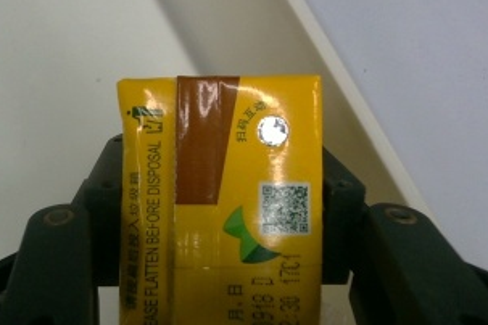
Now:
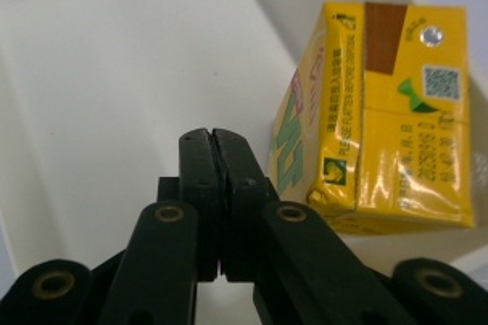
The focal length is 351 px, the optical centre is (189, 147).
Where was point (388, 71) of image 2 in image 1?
[211, 199]
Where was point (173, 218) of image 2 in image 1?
on the gripper
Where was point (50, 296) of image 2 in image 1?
on the gripper
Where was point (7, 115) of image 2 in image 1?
out of view
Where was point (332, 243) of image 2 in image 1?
on the gripper
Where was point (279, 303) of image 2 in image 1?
on the gripper
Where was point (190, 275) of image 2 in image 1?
on the gripper
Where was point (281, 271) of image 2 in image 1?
on the gripper
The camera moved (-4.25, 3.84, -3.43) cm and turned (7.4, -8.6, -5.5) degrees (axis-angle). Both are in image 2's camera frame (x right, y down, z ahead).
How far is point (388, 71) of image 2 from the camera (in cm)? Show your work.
In image 1: (211, 199)
Lens distortion: small
Corrected for the turn = (211, 199) rotated by (-7.4, 8.6, 5.5) degrees = (259, 253)
Parallax in y = 253 − 71 = 182 px
Pixels from centre = 253 − 147 = 106 px
Depth = (focal length × move down − pixels from centre × move ahead) / parallax = (351 × 3.84 − 106 × (-3.43)) / 182 = (1347.84 − (-363.58)) / 182 = 1711.42 / 182 = 9.4 cm
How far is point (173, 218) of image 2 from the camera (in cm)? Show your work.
In image 1: it moves with the camera, so can't triangulate
Depth by eye ≈ 7.2 cm
